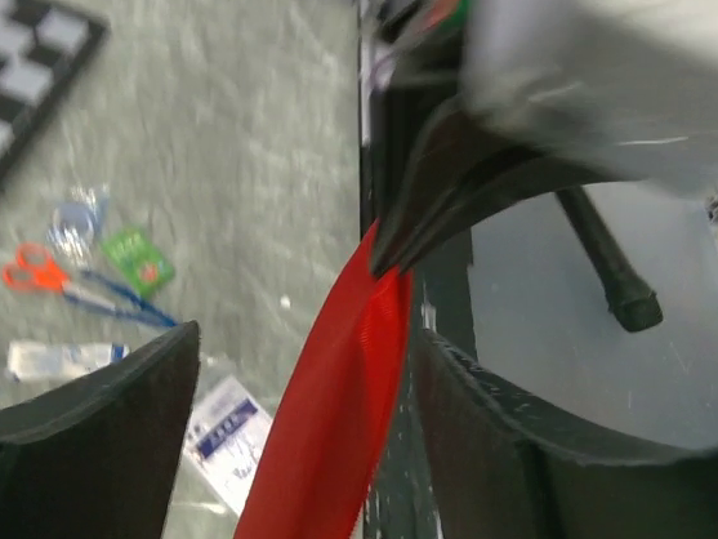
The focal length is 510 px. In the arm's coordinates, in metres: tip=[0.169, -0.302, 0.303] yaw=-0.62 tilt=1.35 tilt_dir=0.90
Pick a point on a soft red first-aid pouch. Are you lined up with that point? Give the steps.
Soft red first-aid pouch: pixel (329, 435)
Going straight down, the gripper lands at: (234, 453)
Error right in the picture ≈ 0.019 m
Error up in the picture ≈ -0.020 m (as if seen from straight overhead; perspective puts the point's pixel above the landing spot)
Picture right, in the arm's axes = (cos(yaw), sin(yaw)) = (cos(-0.62), sin(-0.62)) = (0.814, -0.581)
Picture up, in the arm's axes = (-sin(yaw), cos(yaw)) = (0.581, 0.814)
Move = error right × picture right + error up × picture up = 0.019 × (0.814, -0.581) + (-0.020) × (0.581, 0.814) = (0.004, -0.027) m
Goal = tip + move = (0.169, -0.302) + (0.004, -0.027) = (0.173, -0.329) m
Length of the move = √(0.004² + (-0.027)²) = 0.027 m
Lined up (within 0.02 m)? 0.027 ≥ 0.02, so no
